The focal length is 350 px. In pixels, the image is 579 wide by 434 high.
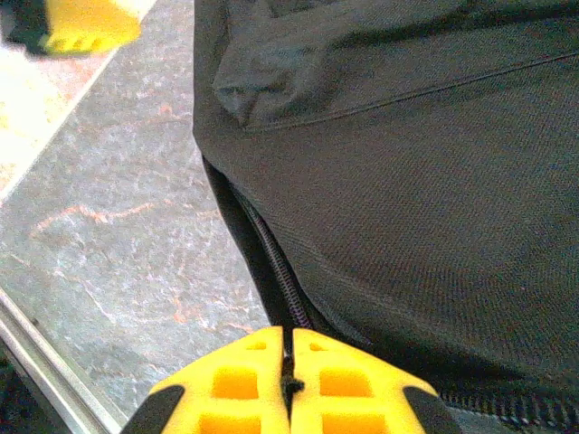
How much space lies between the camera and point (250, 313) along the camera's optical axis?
0.940ft

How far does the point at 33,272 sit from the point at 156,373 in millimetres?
218

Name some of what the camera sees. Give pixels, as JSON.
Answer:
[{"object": "zip", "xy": [271, 262]}]

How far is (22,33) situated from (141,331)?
24.0 centimetres

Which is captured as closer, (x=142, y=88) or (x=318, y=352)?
(x=318, y=352)

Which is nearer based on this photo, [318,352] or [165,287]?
[318,352]

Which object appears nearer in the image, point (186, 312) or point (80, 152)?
point (186, 312)

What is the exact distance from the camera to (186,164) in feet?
1.246

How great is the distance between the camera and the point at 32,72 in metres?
0.530

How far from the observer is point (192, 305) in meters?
0.309

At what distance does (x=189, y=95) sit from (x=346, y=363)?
1.360 feet

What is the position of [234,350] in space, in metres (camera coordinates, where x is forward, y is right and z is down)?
(0.077, -0.013, 0.030)

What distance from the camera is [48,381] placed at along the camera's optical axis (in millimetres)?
333

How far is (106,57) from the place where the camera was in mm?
543

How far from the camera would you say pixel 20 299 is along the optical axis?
0.388 m

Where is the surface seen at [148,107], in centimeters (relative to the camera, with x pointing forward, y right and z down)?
(44.4, -18.2, -13.5)

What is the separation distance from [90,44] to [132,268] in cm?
20.9

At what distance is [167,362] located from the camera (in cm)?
29.5
